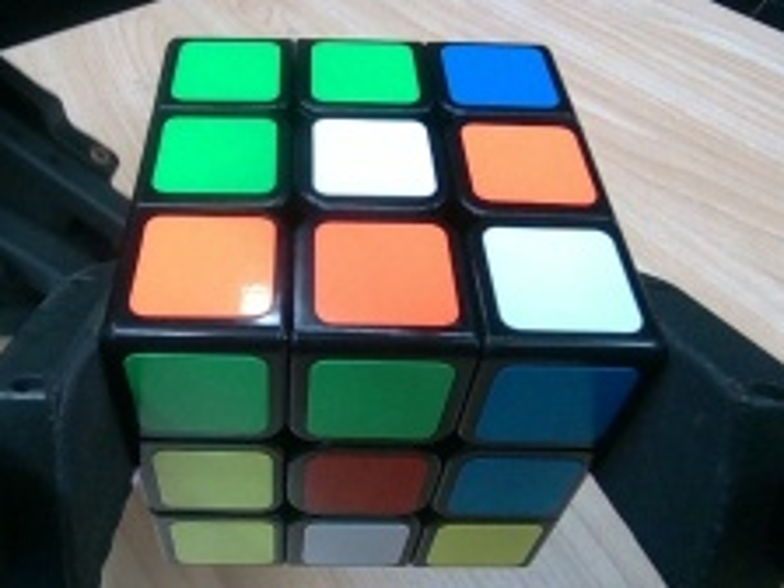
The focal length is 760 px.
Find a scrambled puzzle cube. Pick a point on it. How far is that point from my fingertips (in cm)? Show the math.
Where the fingertips would meet: at (342, 327), depth ≈ 11.2 cm
Scrambled puzzle cube: at (383, 337), depth ≈ 6.8 cm
Forward = object depth − fingertip depth = 6.8 − 11.2 = -4.4 cm
Right of the fingertips ≈ 0.0 cm
Down from the fingertips ≈ -0.2 cm
Total distance = √(forward² + right² + down²) = √((-4.4)² + 0.0² + (-0.2)²) = 4.4 cm
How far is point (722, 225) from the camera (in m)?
0.275
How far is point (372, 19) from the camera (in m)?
0.403
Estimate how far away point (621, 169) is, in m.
0.301
